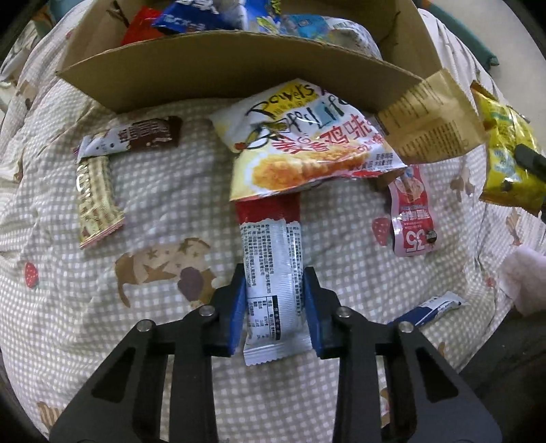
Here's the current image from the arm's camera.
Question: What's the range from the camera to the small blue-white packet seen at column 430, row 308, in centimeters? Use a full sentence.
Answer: Along the camera's viewing axis, the small blue-white packet seen at column 430, row 308 is 11.7 cm out.

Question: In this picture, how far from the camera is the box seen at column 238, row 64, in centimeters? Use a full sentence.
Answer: From the viewpoint of this photo, the box seen at column 238, row 64 is 10.3 cm away.

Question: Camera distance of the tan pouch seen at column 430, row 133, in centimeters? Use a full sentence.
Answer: The range from the camera to the tan pouch seen at column 430, row 133 is 10.6 cm.

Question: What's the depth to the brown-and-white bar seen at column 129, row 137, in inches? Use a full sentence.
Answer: The distance between the lens and the brown-and-white bar seen at column 129, row 137 is 4.6 in.

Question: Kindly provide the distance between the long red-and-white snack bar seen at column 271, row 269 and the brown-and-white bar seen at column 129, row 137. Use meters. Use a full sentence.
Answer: The 3D distance between the long red-and-white snack bar seen at column 271, row 269 and the brown-and-white bar seen at column 129, row 137 comes to 0.132 m.

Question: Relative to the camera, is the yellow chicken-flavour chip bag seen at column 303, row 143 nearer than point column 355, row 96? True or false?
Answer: True

